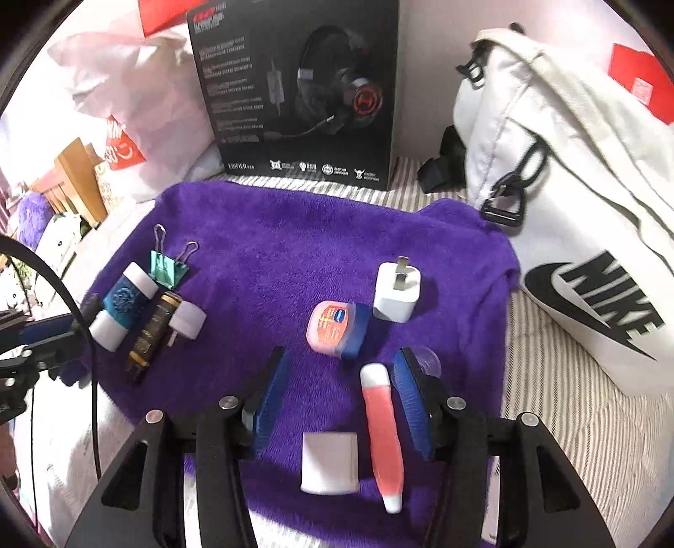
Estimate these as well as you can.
Between the spot at pixel x=342, y=250 and the spot at pixel x=520, y=377, the more distant from the lens is the spot at pixel x=342, y=250.
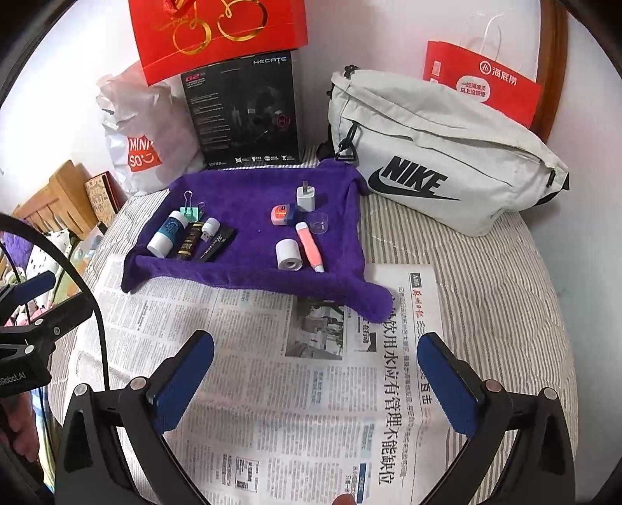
Between the spot at pixel x=336, y=226 and the spot at pixel x=472, y=350, the more distant from the lens is the spot at pixel x=336, y=226.
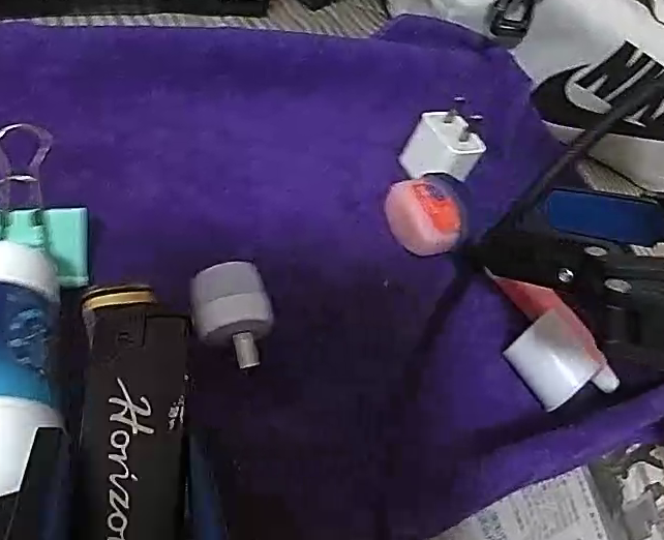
Between the spot at pixel x=280, y=415 and the spot at pixel x=425, y=263, the more distant from the lens is the spot at pixel x=425, y=263.
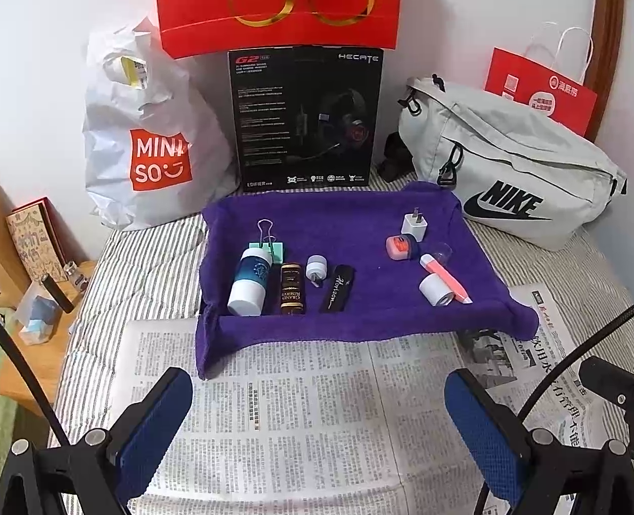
Between the spot at pixel x=399, y=416 and the spot at pixel x=429, y=196, the more distant from the lens is the spot at pixel x=429, y=196.
